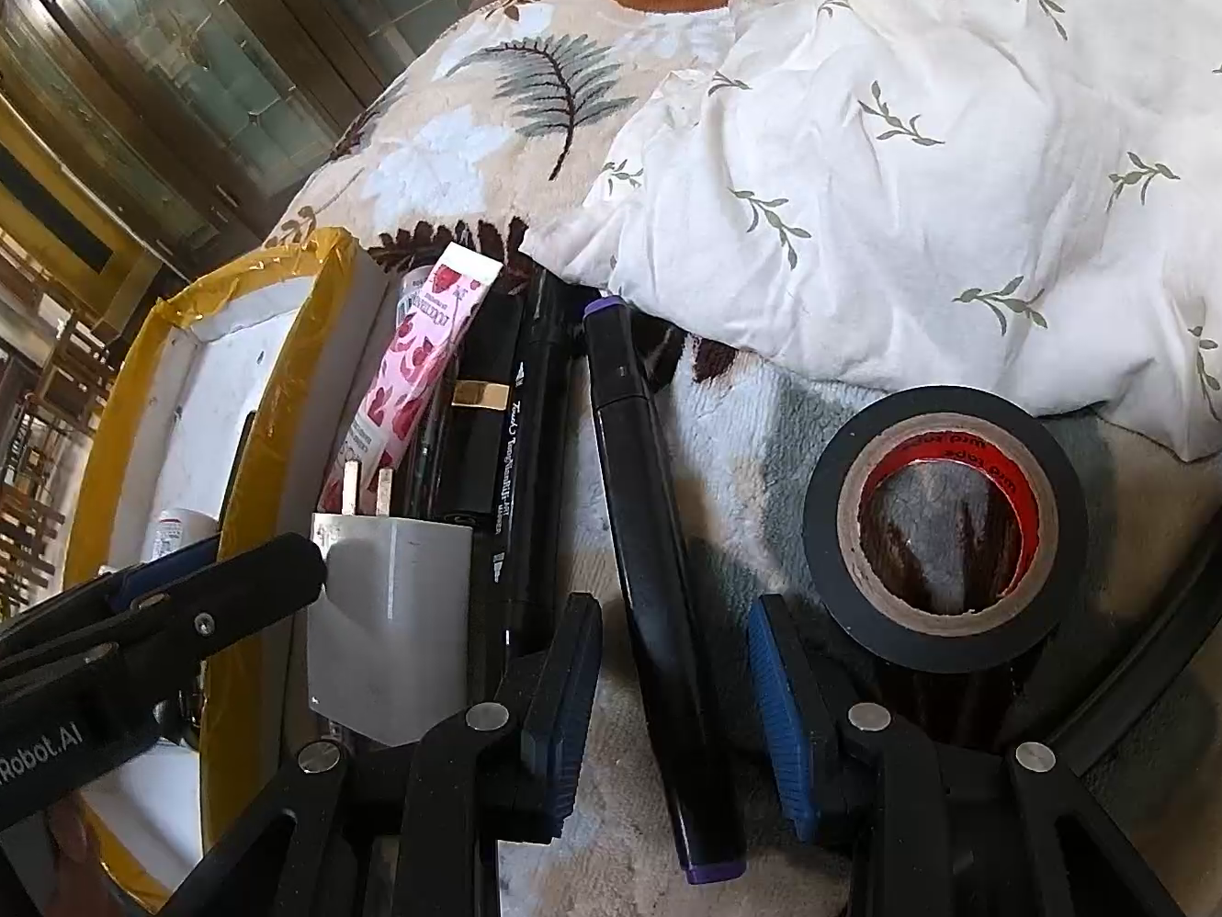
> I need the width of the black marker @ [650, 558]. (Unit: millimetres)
13 millimetres.
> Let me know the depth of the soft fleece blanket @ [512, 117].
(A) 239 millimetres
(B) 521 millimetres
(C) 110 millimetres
(A)
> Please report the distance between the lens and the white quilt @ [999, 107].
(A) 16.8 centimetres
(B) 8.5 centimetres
(B)
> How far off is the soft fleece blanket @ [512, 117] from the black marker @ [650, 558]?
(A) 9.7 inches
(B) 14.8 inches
(A)
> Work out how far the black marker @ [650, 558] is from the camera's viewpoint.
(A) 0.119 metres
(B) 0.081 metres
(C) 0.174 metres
(A)
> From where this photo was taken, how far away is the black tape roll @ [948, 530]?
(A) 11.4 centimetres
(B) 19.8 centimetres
(A)
